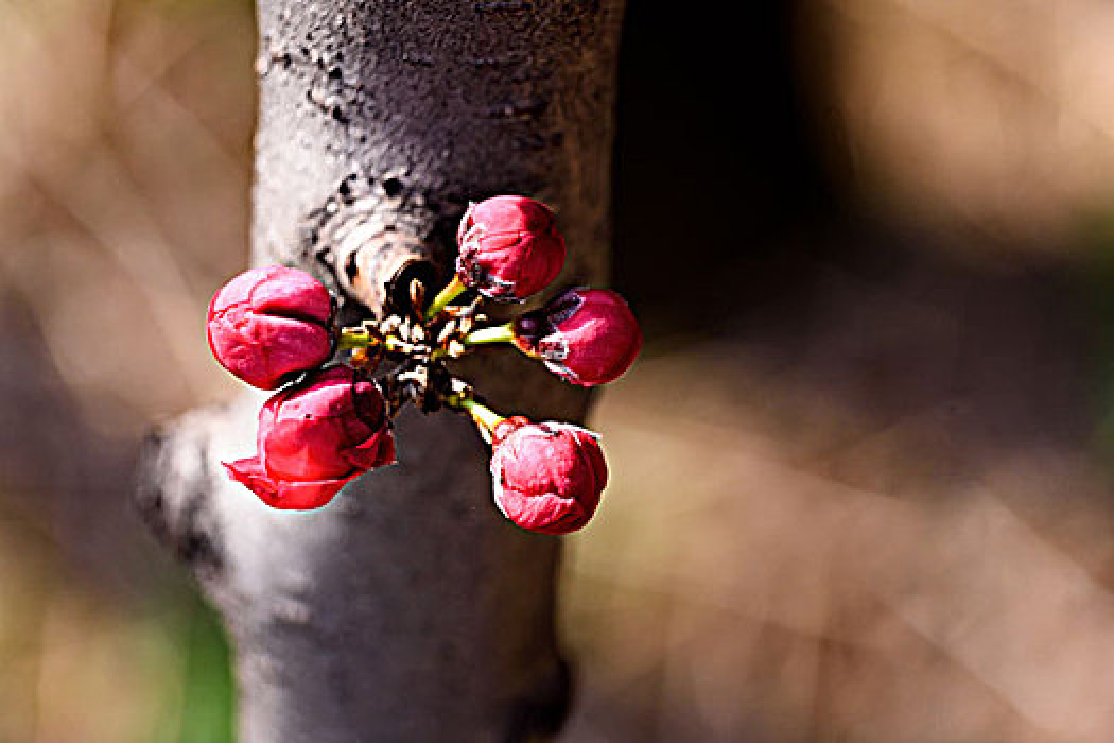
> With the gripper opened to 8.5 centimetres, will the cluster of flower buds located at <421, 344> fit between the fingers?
yep
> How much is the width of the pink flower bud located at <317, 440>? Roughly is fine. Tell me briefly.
Close to 1 centimetre.
